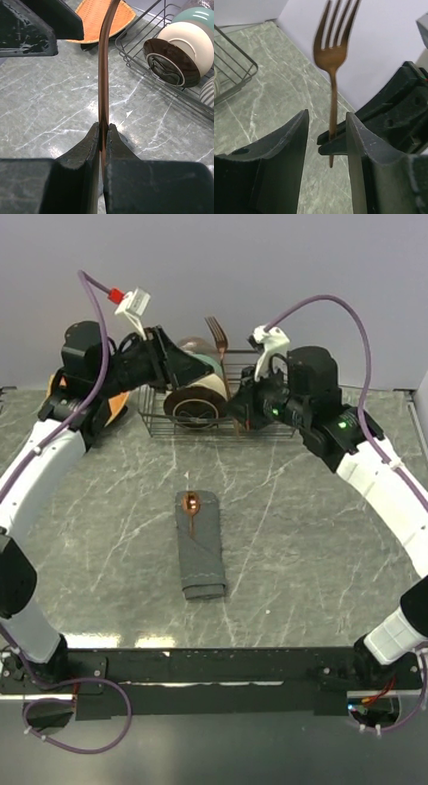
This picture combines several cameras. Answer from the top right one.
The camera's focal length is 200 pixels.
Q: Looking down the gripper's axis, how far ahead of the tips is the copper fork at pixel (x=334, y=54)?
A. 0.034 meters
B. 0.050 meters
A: A
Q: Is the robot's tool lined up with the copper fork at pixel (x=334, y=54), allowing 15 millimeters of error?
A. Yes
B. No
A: B
